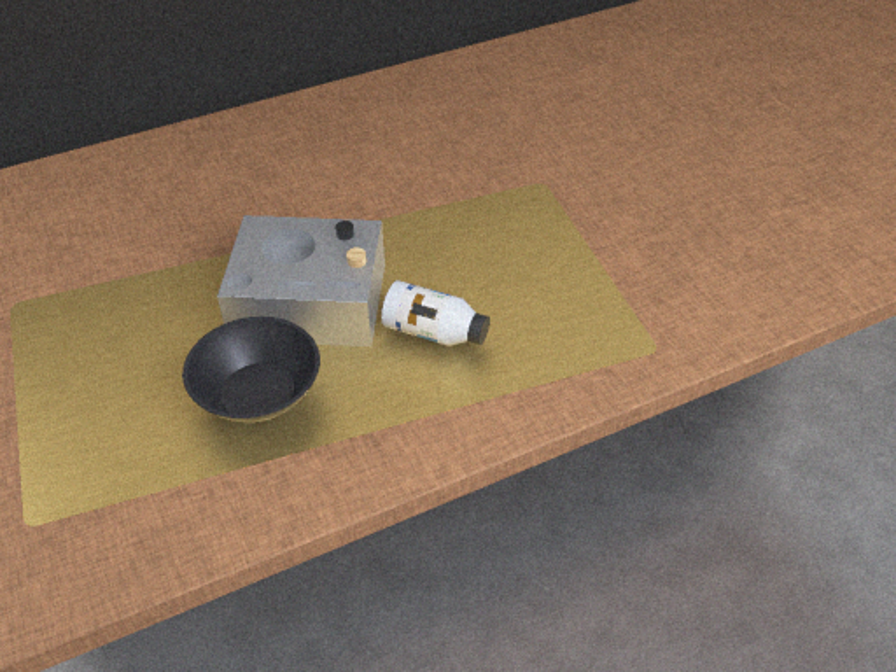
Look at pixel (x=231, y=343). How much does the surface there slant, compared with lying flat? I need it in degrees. 56
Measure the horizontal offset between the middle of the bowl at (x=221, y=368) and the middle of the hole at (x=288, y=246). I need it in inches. 5.8
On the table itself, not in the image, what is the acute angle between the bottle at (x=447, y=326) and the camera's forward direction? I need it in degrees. 67
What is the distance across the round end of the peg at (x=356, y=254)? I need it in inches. 0.8
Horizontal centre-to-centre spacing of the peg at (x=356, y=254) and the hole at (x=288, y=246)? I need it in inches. 3.0
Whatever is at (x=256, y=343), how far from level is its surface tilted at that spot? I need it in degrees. 54
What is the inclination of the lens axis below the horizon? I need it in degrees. 46
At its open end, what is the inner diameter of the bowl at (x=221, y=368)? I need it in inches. 4.7
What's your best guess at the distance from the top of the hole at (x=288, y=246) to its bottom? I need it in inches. 0.9
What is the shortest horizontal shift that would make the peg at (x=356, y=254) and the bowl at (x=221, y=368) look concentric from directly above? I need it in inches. 6.0
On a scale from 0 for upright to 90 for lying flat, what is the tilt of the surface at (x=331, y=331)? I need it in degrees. 0
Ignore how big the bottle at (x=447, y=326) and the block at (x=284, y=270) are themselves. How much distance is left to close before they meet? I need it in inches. 0.4
